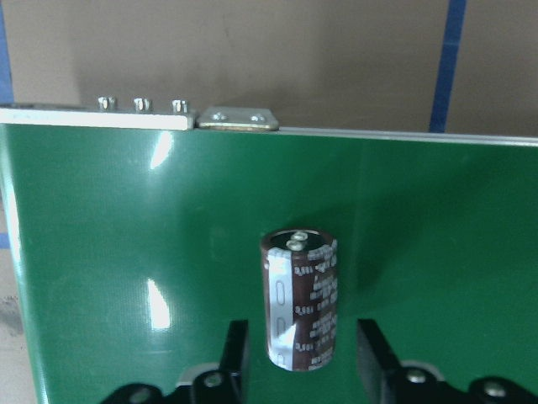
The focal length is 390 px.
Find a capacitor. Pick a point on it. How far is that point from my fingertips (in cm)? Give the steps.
Where the fingertips would meet: pixel (301, 343), depth ≈ 16.0 cm
Capacitor: pixel (298, 256), depth ≈ 14.1 cm
Forward = object depth − fingertip depth = 14.1 − 16.0 = -1.9 cm
Right of the fingertips ≈ -0.3 cm
Down from the fingertips ≈ -3.9 cm
Total distance = √(forward² + right² + down²) = √((-1.9)² + (-0.3)² + (-3.9)²) = 4.3 cm
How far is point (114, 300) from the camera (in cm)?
17.3
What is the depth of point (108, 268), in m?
0.168
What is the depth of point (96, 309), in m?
0.173
